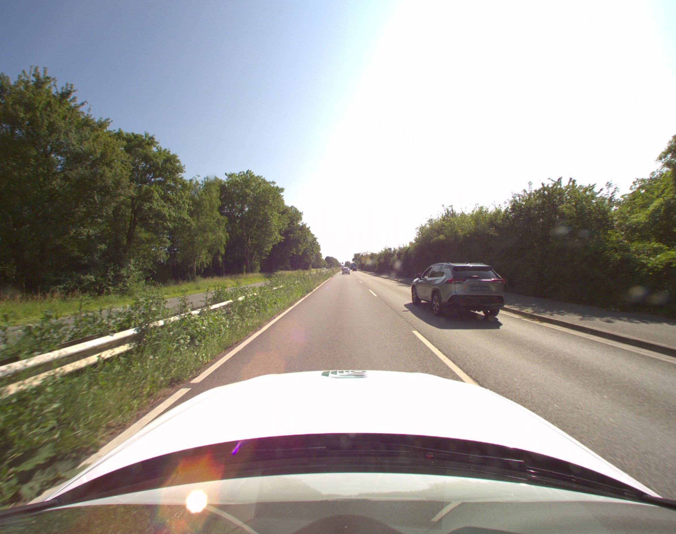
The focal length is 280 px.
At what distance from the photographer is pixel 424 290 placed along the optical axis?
9.68m

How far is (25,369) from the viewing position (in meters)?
2.64

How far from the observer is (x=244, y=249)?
42167 millimetres

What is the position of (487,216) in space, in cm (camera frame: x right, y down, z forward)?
(977, -324, 1786)

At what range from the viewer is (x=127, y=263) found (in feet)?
64.8

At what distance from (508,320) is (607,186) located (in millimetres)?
7756

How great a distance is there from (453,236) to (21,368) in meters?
22.4

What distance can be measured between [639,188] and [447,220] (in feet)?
43.0

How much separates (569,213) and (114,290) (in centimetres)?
2609

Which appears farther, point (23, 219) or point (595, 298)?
point (23, 219)

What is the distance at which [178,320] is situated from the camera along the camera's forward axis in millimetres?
4881

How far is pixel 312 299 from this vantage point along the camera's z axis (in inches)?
522

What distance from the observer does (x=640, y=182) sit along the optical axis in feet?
37.3

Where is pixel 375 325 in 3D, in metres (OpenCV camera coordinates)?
(0.96, 1.50, 7.11)

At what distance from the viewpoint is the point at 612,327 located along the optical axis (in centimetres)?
629

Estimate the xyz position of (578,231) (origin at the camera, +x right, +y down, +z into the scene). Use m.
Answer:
(9.15, -1.34, 10.39)

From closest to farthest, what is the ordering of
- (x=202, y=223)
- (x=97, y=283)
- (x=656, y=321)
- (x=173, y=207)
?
(x=656, y=321), (x=97, y=283), (x=173, y=207), (x=202, y=223)

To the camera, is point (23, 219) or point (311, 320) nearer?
point (311, 320)

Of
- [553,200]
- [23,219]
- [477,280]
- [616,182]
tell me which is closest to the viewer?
[477,280]

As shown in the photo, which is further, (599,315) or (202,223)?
(202,223)

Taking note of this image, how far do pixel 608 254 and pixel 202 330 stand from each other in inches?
472

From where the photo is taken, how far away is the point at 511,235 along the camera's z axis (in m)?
14.6

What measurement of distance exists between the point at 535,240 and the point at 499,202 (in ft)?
18.5
